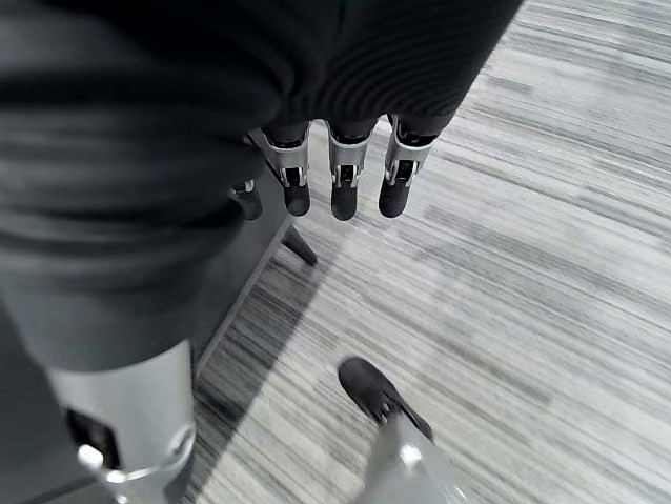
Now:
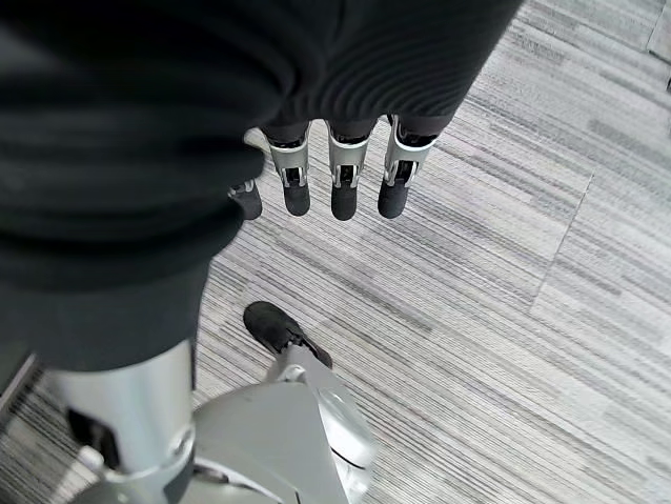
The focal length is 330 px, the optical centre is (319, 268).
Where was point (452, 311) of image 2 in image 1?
[576, 379]
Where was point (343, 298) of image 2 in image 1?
[440, 359]
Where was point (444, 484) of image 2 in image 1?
out of view
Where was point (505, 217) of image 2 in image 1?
[630, 266]
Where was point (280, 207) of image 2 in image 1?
[367, 265]
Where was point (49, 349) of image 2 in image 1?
on the gripper
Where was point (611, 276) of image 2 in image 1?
out of view
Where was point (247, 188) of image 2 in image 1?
on the gripper
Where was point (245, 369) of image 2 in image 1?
[338, 434]
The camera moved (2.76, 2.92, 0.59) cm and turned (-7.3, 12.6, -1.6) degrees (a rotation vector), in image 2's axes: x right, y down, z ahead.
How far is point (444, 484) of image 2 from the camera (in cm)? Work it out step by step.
Match in image 1: out of view, so can't triangulate
Estimated depth: about 54.0 cm
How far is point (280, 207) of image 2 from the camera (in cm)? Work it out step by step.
Match in image 1: (367, 265)
Lens distortion: small
Corrected for the turn = (367, 265) rotated by (7.3, -12.6, 1.6) degrees = (295, 223)
Disparity in y = 223 - 207 = 16 px
Pixels from centre = 223 - 268 = -45 px
Depth = (focal length * move down - pixels from centre * move ahead) / disparity = (330 * 2.92 - (-45) * 0.59) / 16 = (963.6 - (-26.55)) / 16 = 990.15 / 16 = 61.9 cm
